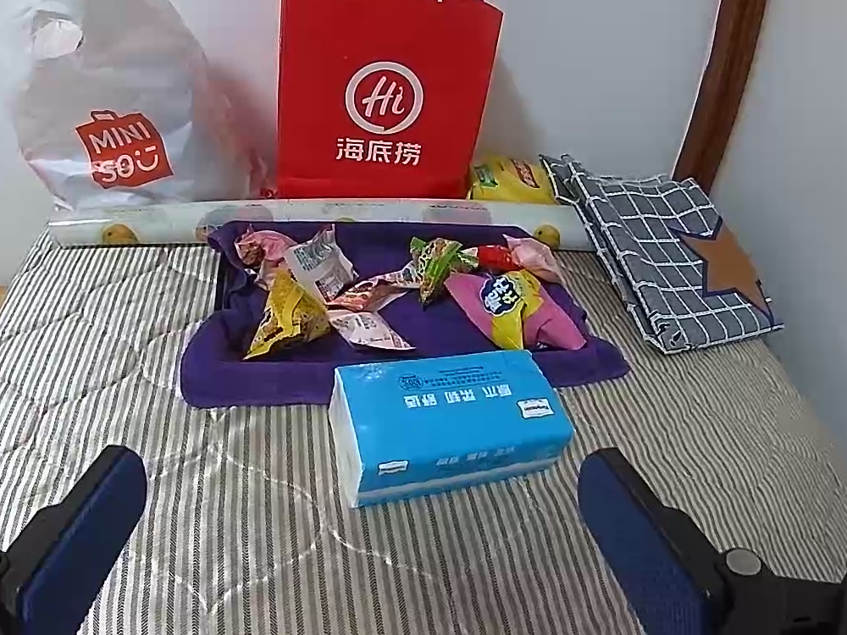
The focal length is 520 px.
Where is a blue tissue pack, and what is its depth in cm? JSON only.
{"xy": [447, 434], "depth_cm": 32.4}
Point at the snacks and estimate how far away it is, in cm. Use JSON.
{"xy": [379, 291], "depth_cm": 49.7}
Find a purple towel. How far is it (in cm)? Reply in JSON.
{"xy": [236, 375], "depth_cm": 38.0}
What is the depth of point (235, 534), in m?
0.311
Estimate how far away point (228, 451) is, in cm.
36.2
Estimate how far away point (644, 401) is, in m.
0.436
